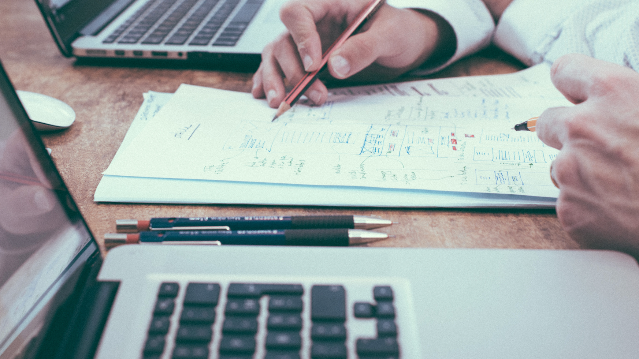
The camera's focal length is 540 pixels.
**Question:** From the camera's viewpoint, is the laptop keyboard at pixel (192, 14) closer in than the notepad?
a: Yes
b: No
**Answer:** b

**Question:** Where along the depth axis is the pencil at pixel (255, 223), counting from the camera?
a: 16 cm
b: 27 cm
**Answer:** b

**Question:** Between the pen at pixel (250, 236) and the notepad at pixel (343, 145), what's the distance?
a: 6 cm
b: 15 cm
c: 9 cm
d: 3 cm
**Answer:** c

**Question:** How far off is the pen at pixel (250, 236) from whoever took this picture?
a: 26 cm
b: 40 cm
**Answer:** a

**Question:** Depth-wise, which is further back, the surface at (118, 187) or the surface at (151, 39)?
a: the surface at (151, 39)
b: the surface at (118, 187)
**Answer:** a

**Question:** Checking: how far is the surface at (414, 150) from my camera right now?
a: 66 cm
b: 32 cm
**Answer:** b

